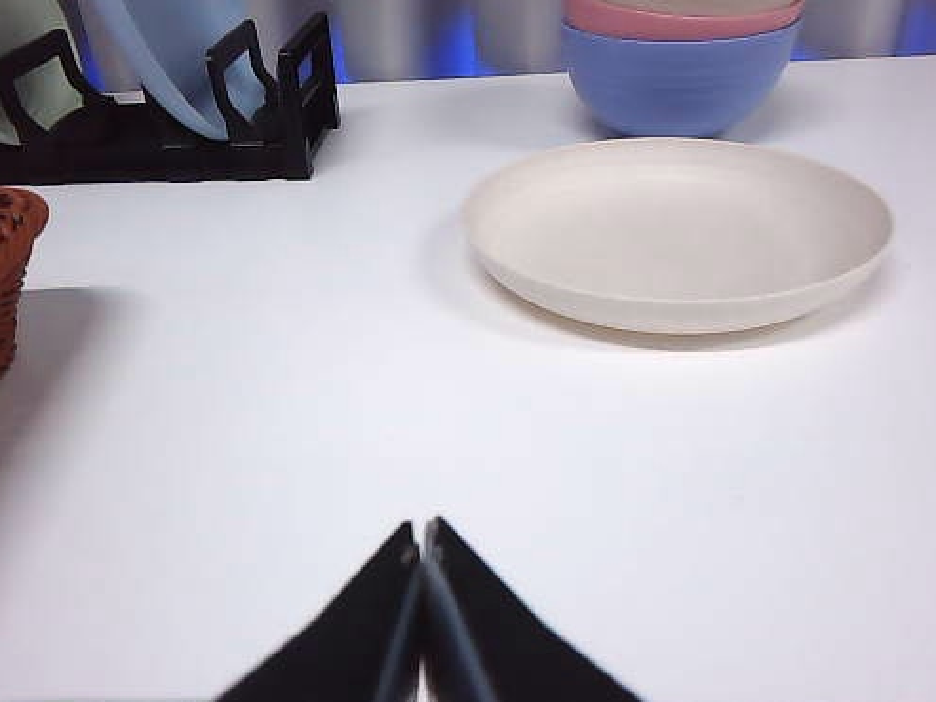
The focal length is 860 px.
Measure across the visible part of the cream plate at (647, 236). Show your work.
True span ≈ 18.9 cm
Opposite edges: (468, 236), (891, 236)
Span in pixels = 891 − 468 = 423 px
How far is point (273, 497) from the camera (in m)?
0.31
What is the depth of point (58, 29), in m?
0.62
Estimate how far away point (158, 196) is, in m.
0.56
